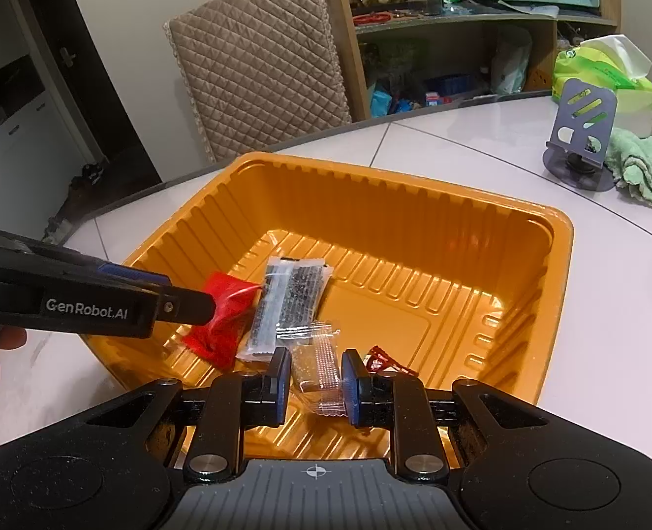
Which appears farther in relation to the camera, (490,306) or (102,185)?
(102,185)

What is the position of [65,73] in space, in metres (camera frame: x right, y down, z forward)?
(-2.055, -1.540, 2.081)

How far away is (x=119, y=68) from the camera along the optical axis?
0.979m

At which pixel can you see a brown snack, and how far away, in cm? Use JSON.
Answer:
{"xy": [316, 367], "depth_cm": 13.8}

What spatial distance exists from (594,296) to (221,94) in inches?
38.48

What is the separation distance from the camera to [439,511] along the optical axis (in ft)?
0.148

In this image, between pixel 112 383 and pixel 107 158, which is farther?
pixel 107 158

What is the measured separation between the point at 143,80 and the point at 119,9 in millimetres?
285

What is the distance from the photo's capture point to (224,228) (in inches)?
12.00

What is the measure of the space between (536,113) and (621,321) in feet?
1.085

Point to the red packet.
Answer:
(218, 327)

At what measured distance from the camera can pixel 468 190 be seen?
0.221 m

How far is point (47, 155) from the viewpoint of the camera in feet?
6.647

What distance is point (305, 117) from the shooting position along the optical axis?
3.232 feet

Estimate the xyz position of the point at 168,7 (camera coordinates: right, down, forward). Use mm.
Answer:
(-491, -820, 875)

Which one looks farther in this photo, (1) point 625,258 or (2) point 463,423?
(1) point 625,258

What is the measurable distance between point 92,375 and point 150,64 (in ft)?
3.715

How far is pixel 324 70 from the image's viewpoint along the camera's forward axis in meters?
0.899

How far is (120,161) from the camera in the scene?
2.554 metres
